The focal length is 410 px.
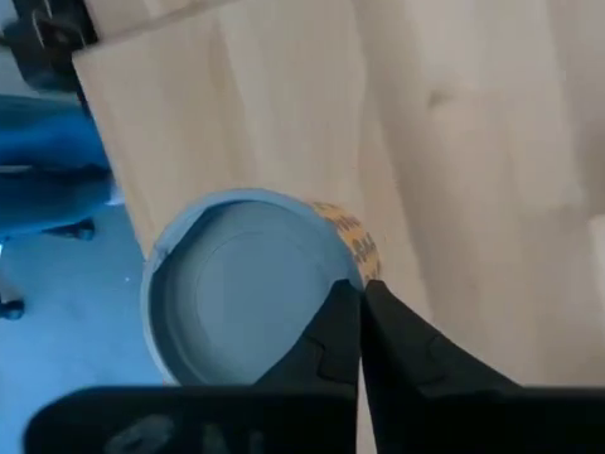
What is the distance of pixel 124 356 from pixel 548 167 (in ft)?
4.831

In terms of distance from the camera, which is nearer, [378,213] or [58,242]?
[378,213]

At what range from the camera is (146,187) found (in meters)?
0.307

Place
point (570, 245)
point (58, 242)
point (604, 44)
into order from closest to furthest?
point (604, 44) → point (570, 245) → point (58, 242)

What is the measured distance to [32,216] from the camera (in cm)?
89.7

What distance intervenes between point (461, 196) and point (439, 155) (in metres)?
0.037

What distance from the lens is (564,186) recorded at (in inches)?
11.77

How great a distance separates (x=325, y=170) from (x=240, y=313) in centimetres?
17.2

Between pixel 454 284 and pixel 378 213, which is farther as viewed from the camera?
pixel 454 284

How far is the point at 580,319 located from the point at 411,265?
161 millimetres

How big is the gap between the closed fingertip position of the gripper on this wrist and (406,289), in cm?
19.3

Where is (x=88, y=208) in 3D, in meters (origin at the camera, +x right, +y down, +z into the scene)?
(-0.547, -0.047, 1.068)

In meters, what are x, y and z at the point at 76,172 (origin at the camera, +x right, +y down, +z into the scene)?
(-0.588, -0.143, 1.085)

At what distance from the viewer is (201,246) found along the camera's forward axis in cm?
12.7

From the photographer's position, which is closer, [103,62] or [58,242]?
[103,62]

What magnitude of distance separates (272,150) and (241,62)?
0.062m

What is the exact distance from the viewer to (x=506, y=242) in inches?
12.43

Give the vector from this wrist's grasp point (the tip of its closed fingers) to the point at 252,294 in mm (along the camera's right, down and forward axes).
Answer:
(-32, 3, 17)

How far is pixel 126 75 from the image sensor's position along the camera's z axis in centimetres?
29.1

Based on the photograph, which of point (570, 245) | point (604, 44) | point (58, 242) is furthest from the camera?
point (58, 242)

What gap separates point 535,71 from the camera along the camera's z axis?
285mm

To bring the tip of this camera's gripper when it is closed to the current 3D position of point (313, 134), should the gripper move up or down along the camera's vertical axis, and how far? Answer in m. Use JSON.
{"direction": "up", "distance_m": 0.081}

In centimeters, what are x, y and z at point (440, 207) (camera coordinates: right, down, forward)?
(11.1, -1.6, 31.9)

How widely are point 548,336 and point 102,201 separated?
3.558 ft

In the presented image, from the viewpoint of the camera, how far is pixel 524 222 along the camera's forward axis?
0.310 metres

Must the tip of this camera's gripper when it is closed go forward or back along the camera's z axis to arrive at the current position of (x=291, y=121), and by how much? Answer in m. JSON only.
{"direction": "forward", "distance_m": 0.170}

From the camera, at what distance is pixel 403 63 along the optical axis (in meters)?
0.299
